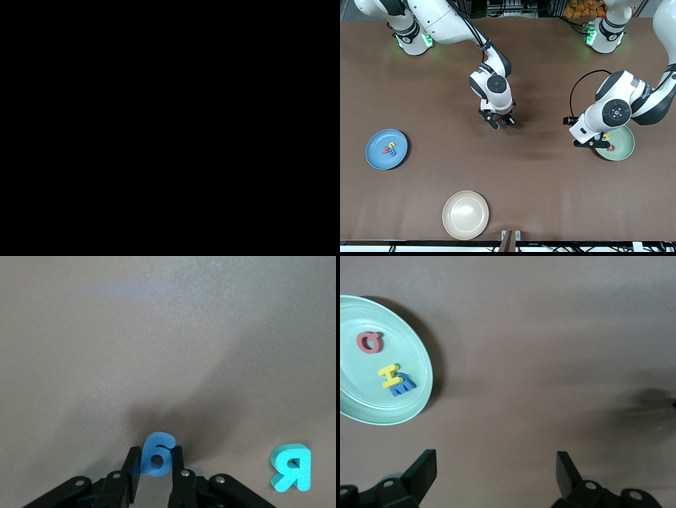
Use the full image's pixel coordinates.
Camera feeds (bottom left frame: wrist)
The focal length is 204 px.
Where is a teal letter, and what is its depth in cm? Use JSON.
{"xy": [291, 468], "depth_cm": 14.9}
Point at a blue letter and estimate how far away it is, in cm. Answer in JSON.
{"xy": [157, 454], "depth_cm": 15.7}
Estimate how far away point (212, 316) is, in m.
0.142
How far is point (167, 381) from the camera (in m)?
0.151
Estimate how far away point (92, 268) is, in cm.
14.2
